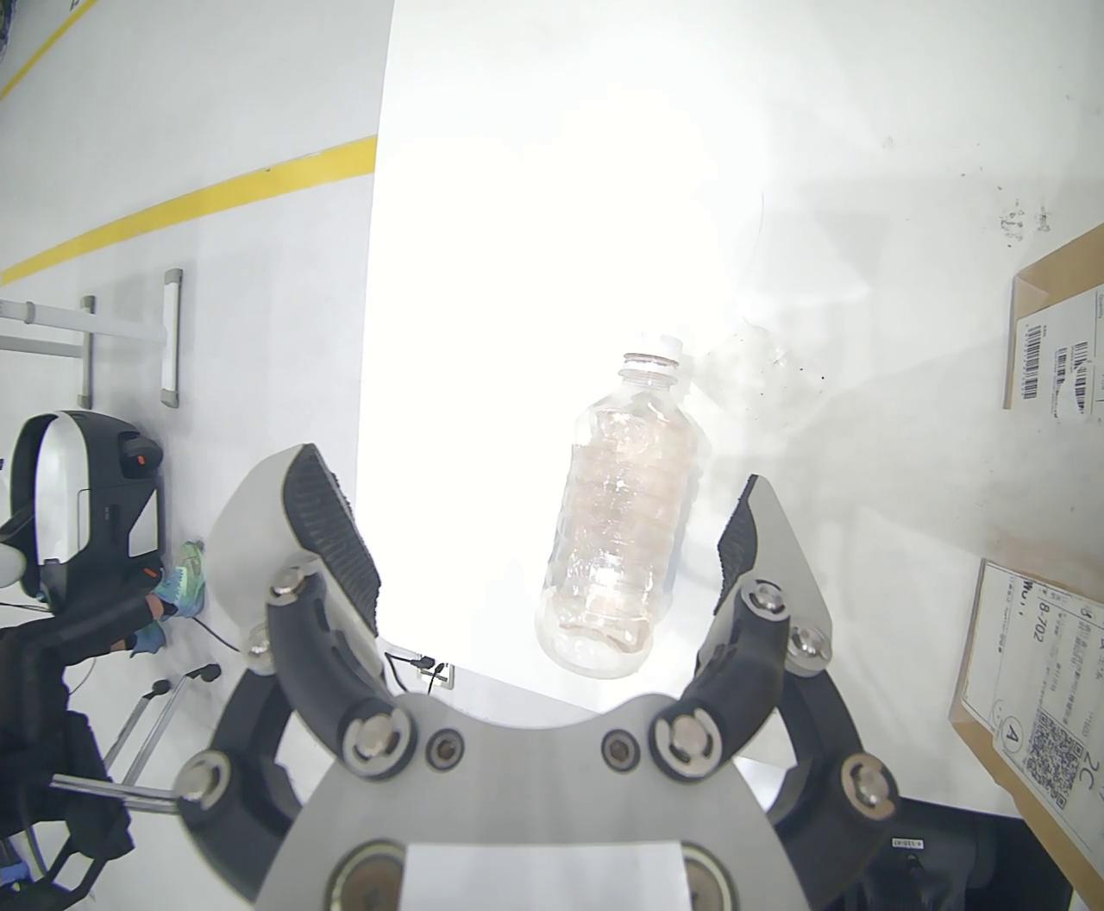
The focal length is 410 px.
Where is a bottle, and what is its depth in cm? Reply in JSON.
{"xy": [604, 596], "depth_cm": 21.6}
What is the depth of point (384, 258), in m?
0.32
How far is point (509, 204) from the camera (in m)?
0.28
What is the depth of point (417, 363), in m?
0.31
